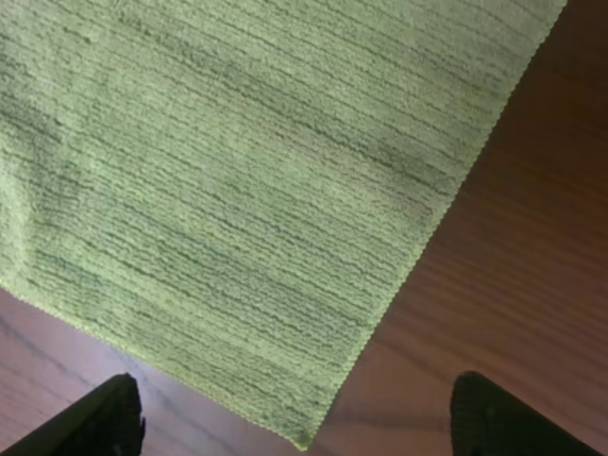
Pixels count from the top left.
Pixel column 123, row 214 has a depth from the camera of 21.0 cm.
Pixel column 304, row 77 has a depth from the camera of 19.1 cm.
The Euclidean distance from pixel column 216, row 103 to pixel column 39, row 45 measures 8.1 cm.
